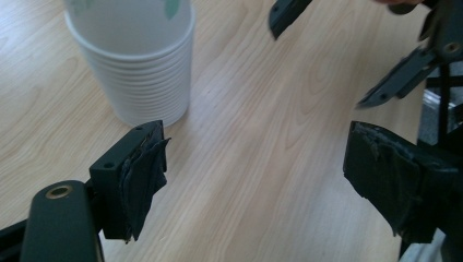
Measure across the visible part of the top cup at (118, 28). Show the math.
Actual size ≈ 6.1 cm
Opposite edges: (71, 28), (187, 28)
Apparent size = 187 − 71 = 116 px
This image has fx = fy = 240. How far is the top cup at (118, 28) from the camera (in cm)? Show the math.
Distance = focal length × actual size / apparent size = 240 × 6.1 / 116 = 12.6 cm
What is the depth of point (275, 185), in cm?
21.3
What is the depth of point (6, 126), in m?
0.193
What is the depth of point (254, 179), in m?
0.211
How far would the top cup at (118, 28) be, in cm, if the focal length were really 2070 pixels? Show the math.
Distance = focal length × actual size / apparent size = 2070 × 6.1 / 116 = 108.9 cm
